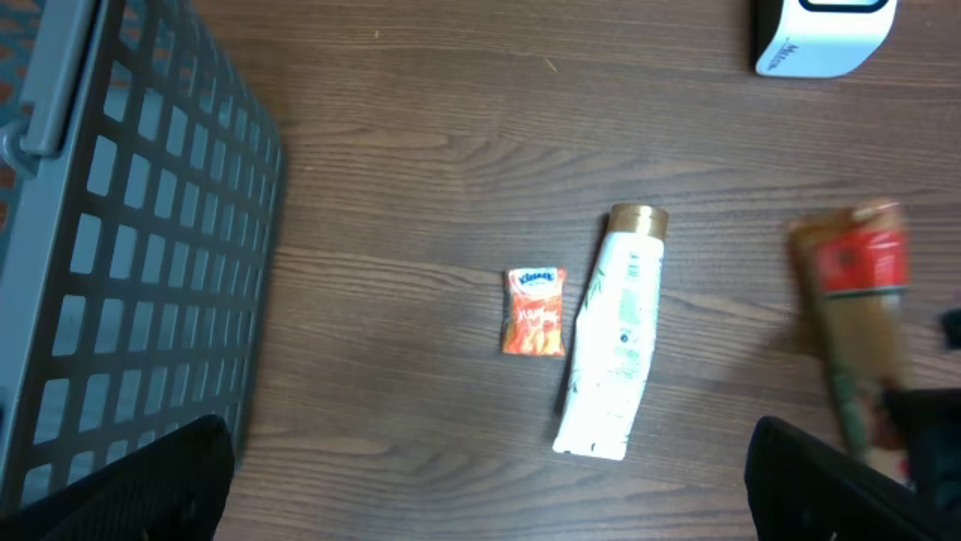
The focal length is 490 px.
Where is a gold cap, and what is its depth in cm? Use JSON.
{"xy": [635, 218], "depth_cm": 40.7}
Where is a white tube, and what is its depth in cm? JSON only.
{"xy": [616, 329], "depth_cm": 39.6}
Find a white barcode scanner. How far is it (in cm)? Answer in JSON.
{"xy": [819, 35], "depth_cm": 39.9}
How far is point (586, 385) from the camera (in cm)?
39.4
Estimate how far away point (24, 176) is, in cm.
18.9
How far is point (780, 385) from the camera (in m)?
0.418
